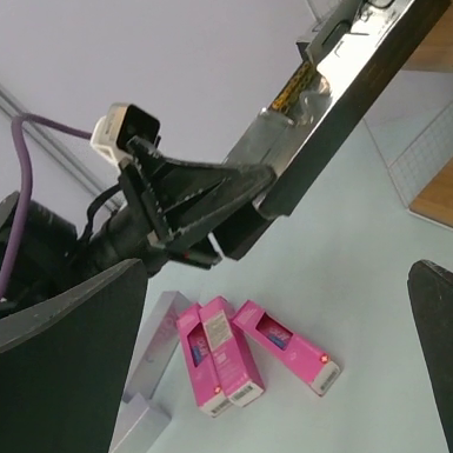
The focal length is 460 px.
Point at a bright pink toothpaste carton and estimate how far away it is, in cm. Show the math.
Location: (304, 358)
Edges: (277, 357), (296, 334)
Size in the image = √((296 - 277)² + (357 - 334)²) = 30 px
Actual size ≈ 3.4 cm
Distance = focal length · actual size / size in the image = 460 · 3.4 / 30 = 52.1 cm
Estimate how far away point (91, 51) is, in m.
0.799
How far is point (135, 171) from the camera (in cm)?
35.3
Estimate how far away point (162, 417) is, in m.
0.577
